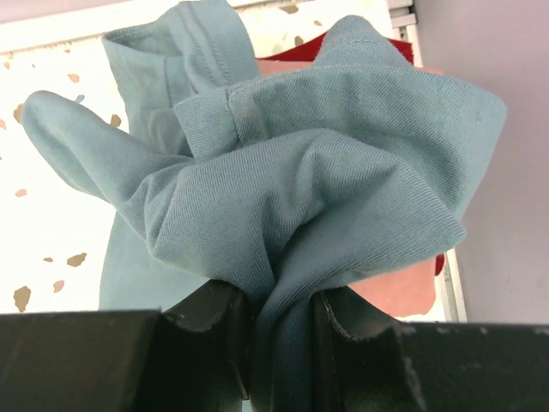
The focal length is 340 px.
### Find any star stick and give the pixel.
no star stick visible

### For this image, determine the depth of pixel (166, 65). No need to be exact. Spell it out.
eighteen centimetres

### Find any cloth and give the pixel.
(292, 206)

